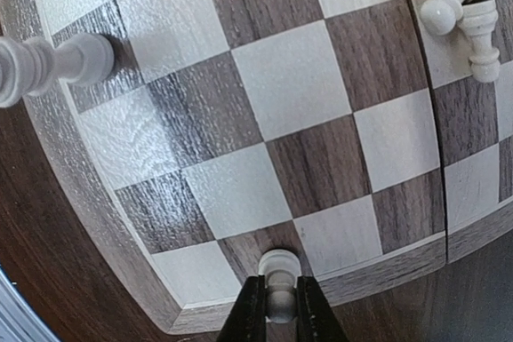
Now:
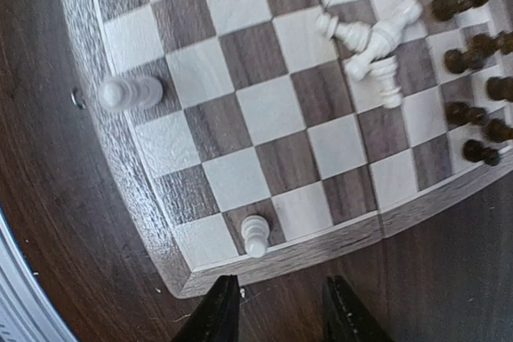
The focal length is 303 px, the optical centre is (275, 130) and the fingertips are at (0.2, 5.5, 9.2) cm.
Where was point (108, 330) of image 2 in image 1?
out of view
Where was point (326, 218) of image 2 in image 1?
[374, 245]
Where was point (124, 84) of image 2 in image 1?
[6, 54]
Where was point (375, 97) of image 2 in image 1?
[458, 64]
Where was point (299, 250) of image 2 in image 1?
[331, 287]
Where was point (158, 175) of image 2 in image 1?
[121, 185]
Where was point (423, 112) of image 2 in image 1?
out of view
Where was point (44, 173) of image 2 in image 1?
[0, 172]
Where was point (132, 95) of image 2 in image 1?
[31, 69]
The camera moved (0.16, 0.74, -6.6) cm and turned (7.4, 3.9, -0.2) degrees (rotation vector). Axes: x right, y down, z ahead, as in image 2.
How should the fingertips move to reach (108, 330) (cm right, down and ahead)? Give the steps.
Same point in image 1: out of view, so can't triangulate
Estimated depth ≈ 19.7 cm
Right of the camera ≈ -14.8 cm
Down from the camera ≈ 17.8 cm
From the fingertips = (right, down, depth) - fingertips = (-14.8, 17.8, 19.7) - (0.2, 5.5, 9.2) = (-15.0, 12.3, 10.5) cm
If I closed now, would that point be between the fingertips? no
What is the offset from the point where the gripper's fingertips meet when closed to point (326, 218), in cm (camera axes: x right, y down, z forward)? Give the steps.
Same point in image 1: (374, 245)
Lens distortion: large, but it has little effect on this depth
With the camera's turn undone = (374, 245) rotated by (-7.4, -3.9, 0.2) degrees = (356, 290)
Disparity in y = 290 - 218 = 72 px
Pixels from centre = 290 - 130 = 160 px
Depth = (focal length * move down - pixels from centre * move ahead) / disparity = (303 * 0.74 - 160 * (-6.6)) / 72 = (224.22 - (-1056)) / 72 = 1280.22 / 72 = 17.8 cm
Right of the camera ≈ 3.1 cm
Down from the camera ≈ 5.4 cm
From the fingertips = (right, down, depth) - fingertips = (3.1, 5.4, 17.8) - (0.2, 5.5, 9.2) = (2.9, -0.1, 8.6) cm
If I closed now, would that point be between the fingertips? no
